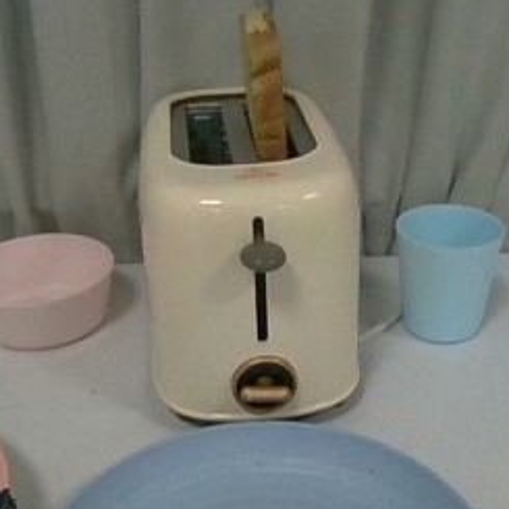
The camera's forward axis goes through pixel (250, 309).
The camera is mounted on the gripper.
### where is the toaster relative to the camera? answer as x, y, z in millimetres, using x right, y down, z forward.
1, -37, 454

